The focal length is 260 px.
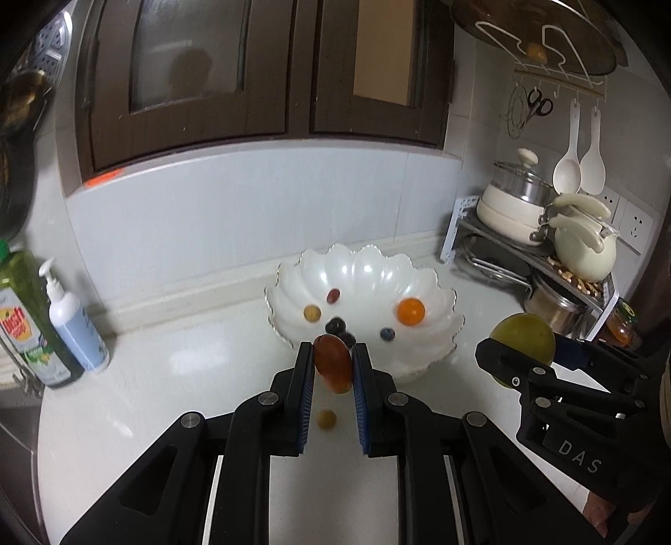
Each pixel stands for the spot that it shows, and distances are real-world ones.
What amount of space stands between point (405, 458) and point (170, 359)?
0.365m

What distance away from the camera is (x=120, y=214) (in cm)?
25.9

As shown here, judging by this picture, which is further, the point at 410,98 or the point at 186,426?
the point at 410,98

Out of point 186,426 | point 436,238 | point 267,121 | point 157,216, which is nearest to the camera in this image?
point 186,426

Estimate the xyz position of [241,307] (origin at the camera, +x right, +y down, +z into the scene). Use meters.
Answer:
(-0.154, 0.040, 0.414)

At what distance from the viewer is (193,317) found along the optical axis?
38.3 cm

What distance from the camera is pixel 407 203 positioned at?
499 mm

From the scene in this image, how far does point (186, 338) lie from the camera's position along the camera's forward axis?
346 mm

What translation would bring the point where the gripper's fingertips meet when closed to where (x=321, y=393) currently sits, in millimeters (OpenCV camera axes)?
(-13, 100, 169)

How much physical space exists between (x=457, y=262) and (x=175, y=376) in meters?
0.635

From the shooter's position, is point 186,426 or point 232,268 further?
point 232,268

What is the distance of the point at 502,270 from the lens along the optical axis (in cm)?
45.0

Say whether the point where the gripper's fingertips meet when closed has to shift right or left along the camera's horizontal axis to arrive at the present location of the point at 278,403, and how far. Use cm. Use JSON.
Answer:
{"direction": "left", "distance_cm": 1.7}

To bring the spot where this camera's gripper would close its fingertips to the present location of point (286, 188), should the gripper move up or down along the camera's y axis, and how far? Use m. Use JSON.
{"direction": "up", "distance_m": 0.180}

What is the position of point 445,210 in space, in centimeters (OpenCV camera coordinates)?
(27.4, -17.9, 56.9)

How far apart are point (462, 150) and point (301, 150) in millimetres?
402

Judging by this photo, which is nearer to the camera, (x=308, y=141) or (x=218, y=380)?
(x=218, y=380)

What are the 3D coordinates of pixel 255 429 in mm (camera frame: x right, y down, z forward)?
(-22, 42, 63)

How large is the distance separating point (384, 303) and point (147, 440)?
0.414 meters

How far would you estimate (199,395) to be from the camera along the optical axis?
10.78 inches

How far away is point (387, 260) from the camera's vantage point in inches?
18.01

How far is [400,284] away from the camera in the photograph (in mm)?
441

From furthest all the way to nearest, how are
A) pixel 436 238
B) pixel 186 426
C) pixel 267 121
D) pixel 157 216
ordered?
1. pixel 436 238
2. pixel 267 121
3. pixel 157 216
4. pixel 186 426

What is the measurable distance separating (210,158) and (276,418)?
33.7 cm

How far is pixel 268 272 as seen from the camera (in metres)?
0.427

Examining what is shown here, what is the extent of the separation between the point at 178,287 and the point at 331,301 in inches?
10.01

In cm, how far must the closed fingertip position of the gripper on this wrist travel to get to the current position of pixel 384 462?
19.4
